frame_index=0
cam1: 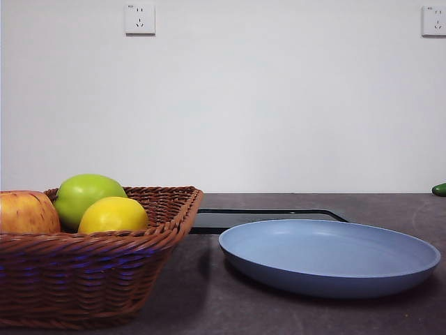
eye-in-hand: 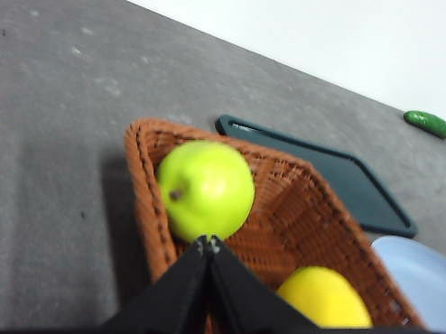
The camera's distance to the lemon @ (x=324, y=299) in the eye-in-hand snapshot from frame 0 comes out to 254 millimeters.
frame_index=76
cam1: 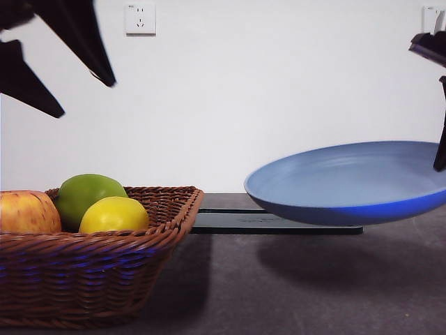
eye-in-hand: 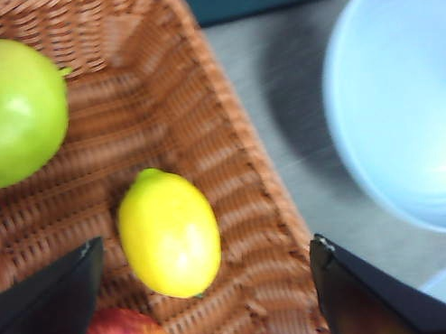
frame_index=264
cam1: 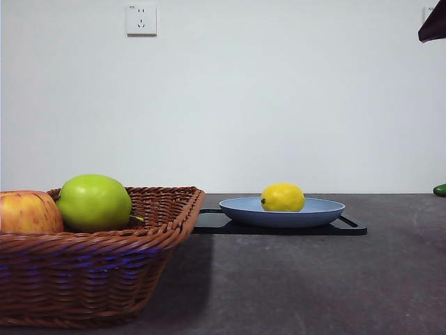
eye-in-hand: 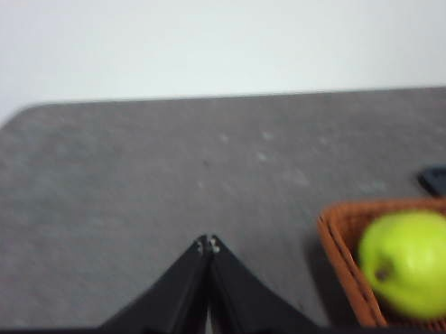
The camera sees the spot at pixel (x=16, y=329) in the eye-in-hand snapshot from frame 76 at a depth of 80 millimeters.
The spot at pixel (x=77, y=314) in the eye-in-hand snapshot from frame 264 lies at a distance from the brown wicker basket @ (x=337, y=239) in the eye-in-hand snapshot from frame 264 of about 211 millimeters.
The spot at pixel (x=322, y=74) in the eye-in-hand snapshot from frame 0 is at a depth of 952 millimeters.
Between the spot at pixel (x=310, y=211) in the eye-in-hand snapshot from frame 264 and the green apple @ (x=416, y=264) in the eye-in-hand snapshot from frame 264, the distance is 187 millimeters.
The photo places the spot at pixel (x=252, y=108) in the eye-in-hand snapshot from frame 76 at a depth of 350 millimeters.
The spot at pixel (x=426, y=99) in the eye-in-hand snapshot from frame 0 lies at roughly 1066 millimeters from the camera.
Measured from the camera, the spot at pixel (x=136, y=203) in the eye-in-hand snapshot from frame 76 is 235 millimeters away.
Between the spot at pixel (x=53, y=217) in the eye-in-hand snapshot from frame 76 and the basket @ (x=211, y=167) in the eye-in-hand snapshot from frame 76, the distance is 107 millimeters.
